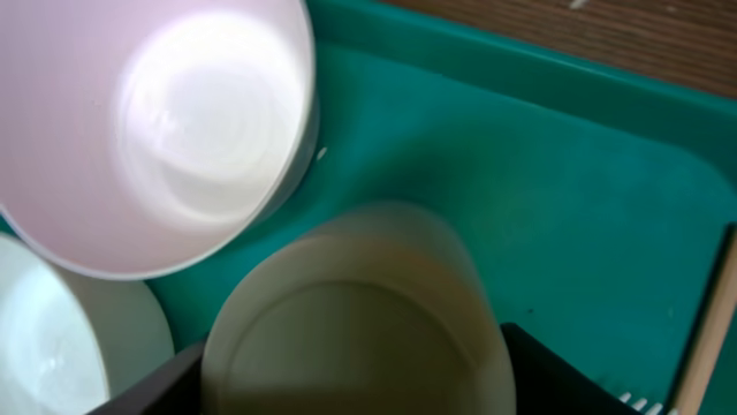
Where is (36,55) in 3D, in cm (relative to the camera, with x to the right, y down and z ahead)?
(-11.6, -5.3, 13.0)

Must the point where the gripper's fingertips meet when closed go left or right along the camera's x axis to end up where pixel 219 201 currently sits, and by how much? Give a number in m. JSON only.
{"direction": "left", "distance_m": 0.058}

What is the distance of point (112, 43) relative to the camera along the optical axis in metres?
0.143

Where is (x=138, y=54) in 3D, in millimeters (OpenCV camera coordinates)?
(-91, -60, 148)

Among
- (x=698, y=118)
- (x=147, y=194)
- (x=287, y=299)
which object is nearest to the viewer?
(x=287, y=299)

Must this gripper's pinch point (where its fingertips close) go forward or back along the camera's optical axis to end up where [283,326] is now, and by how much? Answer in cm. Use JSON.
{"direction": "back", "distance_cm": 3.0}

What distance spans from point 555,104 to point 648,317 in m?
0.082

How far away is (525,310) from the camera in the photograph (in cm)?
13.6

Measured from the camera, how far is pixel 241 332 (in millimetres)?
67

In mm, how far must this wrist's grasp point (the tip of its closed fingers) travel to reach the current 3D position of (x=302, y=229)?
67

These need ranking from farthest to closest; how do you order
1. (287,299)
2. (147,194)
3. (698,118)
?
(147,194)
(698,118)
(287,299)

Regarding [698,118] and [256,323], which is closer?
[256,323]

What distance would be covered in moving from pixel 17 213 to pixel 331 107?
0.111 m

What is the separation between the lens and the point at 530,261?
5.36 inches

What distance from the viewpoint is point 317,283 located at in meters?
0.065

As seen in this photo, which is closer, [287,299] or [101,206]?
[287,299]

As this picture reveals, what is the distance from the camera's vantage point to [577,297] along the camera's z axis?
5.24 inches

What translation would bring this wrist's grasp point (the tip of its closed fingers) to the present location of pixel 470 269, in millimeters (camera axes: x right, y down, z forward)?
(38, -12, 41)

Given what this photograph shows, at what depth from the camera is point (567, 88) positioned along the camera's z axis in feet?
0.430

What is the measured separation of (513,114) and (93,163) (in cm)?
16.1

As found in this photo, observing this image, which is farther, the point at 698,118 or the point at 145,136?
the point at 145,136

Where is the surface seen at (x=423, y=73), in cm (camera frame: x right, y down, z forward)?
(2.3, -5.2, 14.5)

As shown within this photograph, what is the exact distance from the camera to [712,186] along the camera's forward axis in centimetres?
12.6

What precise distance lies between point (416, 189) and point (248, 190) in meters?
0.066

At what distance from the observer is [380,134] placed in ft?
0.482

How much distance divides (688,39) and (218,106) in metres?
0.177

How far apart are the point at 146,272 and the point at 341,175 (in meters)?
0.075
